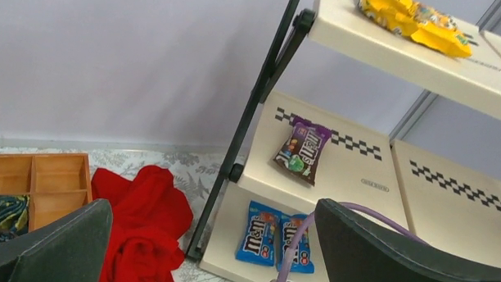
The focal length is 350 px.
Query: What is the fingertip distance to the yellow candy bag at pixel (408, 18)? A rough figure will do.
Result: 30 cm.
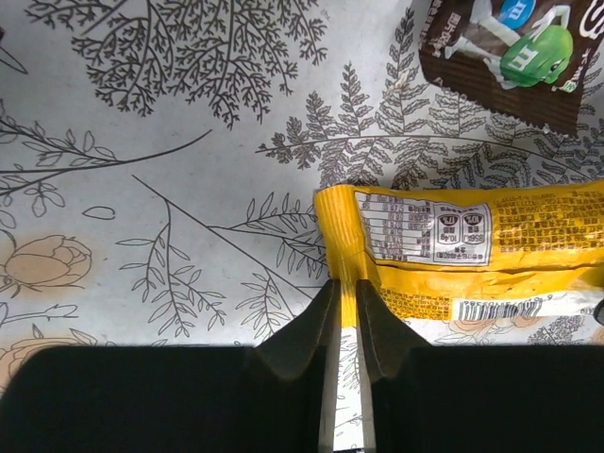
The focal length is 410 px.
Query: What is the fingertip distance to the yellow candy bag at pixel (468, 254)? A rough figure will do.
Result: 5 cm.
